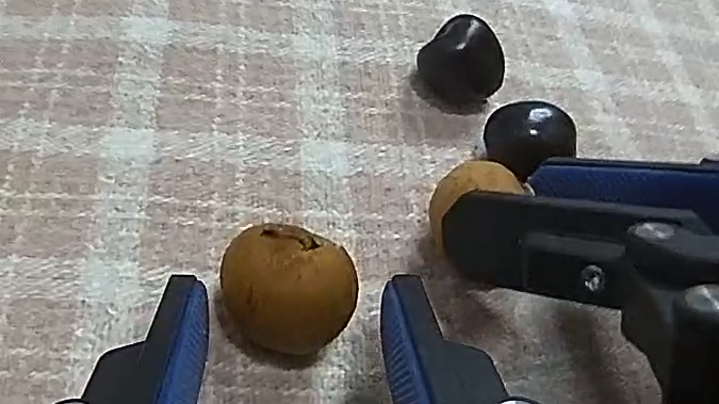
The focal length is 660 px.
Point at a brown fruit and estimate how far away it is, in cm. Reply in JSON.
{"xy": [290, 288], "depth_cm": 11.8}
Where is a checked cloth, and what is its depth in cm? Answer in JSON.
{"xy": [96, 80], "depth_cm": 16.6}
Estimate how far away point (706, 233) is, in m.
0.094
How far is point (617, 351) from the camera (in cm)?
14.3
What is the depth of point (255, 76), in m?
0.179
